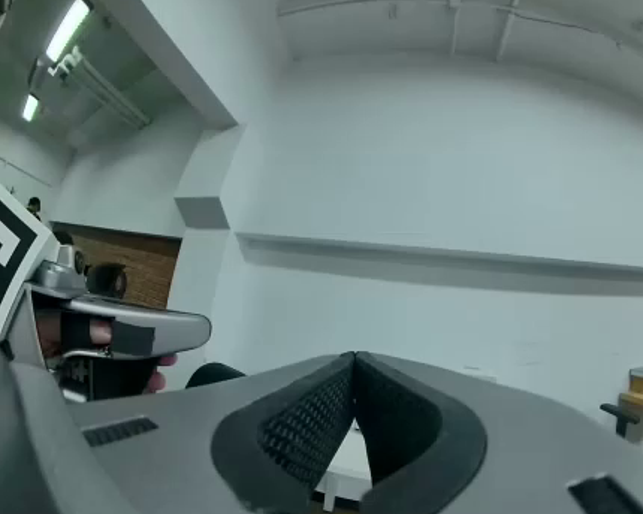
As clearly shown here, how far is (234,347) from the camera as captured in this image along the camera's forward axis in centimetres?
126.5

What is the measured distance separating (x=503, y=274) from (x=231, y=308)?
4.774 feet

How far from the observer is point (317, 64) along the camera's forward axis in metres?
1.489

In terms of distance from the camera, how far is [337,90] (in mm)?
1330

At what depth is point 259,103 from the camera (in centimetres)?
140.4

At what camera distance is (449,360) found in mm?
903

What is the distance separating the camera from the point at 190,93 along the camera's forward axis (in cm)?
111.7

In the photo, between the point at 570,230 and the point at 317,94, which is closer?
the point at 570,230

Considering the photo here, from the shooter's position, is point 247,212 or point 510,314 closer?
point 510,314

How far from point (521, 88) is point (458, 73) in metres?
0.446

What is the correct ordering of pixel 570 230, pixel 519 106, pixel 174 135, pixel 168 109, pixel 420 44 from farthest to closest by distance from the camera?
pixel 168 109 → pixel 174 135 → pixel 420 44 → pixel 519 106 → pixel 570 230

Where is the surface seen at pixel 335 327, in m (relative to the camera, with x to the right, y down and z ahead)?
(0.066, 0.356, 1.111)

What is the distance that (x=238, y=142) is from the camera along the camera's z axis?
120.2 centimetres

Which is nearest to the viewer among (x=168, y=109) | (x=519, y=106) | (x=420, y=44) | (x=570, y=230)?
(x=570, y=230)

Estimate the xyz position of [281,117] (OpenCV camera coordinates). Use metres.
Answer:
(-0.295, -0.948, 1.407)

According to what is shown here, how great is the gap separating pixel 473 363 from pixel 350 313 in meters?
0.645

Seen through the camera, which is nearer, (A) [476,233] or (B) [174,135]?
(A) [476,233]

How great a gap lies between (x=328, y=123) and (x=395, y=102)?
1.432ft

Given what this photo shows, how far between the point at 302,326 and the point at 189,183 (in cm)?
105.3

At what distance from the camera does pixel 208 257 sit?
1.234 m

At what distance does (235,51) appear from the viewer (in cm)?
110.9

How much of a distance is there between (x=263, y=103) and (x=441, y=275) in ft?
5.346

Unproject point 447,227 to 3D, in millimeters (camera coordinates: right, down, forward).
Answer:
(555, -127, 896)
